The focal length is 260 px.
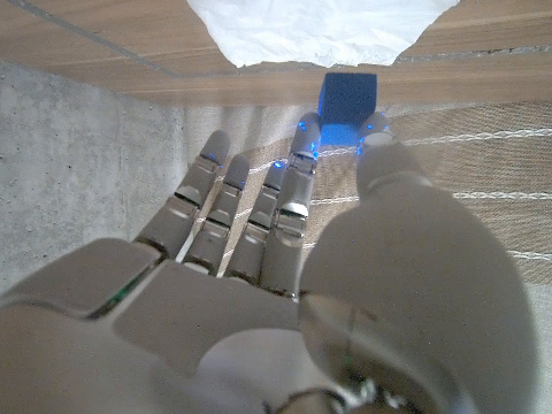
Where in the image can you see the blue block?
(350, 94)

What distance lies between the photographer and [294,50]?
0.289 meters

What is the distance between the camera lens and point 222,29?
0.240 metres

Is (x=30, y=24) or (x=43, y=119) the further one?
(x=43, y=119)

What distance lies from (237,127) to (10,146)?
45.9cm

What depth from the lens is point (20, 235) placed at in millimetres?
414

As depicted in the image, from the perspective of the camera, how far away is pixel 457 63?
0.337 meters

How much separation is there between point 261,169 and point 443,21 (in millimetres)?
489

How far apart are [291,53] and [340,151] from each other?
34.8 centimetres

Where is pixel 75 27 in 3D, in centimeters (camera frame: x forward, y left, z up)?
(26.5, 21.3, 17.6)

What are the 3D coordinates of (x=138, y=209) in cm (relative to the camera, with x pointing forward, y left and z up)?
(66.4, 36.9, -0.8)

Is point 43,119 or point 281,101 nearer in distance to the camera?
point 43,119

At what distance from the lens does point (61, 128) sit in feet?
1.529

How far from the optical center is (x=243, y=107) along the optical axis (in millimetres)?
686

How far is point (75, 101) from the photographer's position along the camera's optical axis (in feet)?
1.591

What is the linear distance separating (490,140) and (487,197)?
10.1 cm

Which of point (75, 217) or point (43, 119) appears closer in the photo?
point (43, 119)

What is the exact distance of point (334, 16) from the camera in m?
0.224
